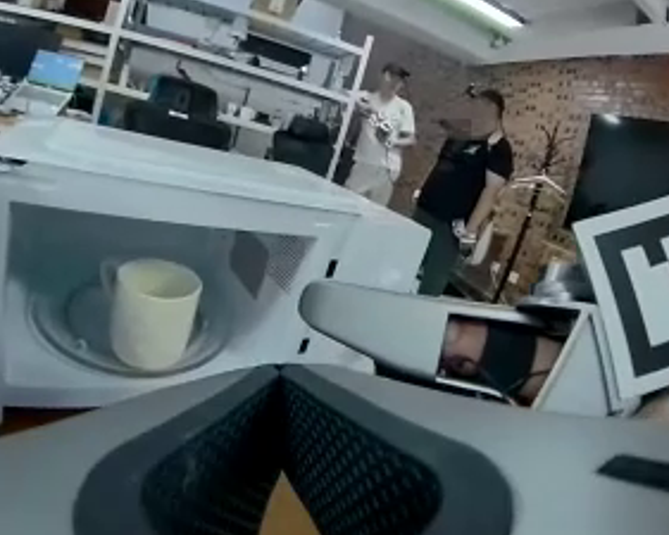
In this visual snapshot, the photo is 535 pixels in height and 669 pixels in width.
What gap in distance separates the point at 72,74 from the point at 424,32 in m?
3.335

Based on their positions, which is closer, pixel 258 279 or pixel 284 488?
pixel 284 488

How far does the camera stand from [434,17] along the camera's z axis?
3132mm

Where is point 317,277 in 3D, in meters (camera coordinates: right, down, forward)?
(-0.017, 0.010, 0.382)

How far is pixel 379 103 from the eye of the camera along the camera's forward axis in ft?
9.257

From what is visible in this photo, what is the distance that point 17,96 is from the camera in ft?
4.458

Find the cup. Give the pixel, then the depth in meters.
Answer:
[151, 312], 0.313 meters

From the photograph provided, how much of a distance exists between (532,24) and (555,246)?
7.647ft

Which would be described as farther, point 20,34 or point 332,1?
point 332,1

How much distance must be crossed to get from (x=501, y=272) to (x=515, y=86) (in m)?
1.881

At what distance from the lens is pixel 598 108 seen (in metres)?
2.470

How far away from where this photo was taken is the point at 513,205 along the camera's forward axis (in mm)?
3174

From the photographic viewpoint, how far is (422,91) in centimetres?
455.4

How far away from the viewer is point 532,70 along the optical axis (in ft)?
10.043

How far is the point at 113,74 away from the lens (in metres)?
1.955

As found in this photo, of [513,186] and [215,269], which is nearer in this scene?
[215,269]

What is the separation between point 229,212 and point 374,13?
3720 millimetres

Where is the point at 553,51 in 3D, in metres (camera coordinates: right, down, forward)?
(2.185, -1.937, 2.818)
